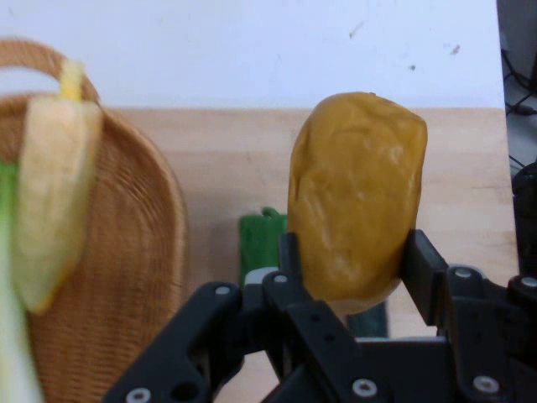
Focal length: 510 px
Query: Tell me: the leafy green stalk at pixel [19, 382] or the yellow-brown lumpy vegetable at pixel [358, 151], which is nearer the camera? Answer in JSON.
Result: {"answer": "yellow-brown lumpy vegetable"}
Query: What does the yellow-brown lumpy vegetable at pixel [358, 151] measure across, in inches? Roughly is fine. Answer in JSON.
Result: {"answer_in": 2}
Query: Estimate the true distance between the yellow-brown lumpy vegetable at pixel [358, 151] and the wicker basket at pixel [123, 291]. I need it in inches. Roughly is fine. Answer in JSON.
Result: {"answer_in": 12}
